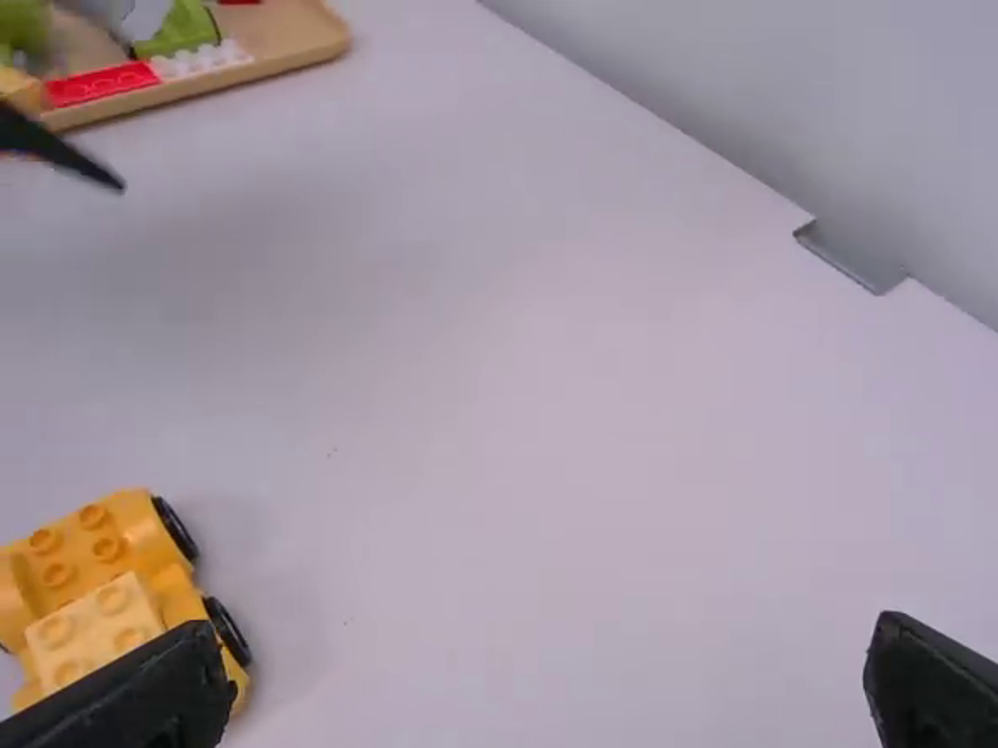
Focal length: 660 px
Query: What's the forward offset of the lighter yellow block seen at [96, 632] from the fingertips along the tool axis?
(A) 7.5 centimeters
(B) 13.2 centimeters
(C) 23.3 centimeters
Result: (A)
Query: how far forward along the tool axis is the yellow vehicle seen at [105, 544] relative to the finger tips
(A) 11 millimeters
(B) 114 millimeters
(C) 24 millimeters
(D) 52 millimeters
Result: (B)
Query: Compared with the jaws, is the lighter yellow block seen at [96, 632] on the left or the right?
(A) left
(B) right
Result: (A)
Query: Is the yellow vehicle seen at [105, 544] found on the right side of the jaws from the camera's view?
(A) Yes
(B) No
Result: (B)
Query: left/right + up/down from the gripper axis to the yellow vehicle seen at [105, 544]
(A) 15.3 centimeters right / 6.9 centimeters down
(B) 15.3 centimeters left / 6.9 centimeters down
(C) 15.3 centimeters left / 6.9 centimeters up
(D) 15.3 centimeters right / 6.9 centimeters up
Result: (B)
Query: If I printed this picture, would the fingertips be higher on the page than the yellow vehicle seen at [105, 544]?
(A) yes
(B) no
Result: (B)
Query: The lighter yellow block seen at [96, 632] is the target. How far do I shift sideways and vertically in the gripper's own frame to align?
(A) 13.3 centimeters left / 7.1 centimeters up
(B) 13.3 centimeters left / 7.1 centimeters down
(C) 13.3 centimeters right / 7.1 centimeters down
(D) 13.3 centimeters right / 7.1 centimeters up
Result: (B)
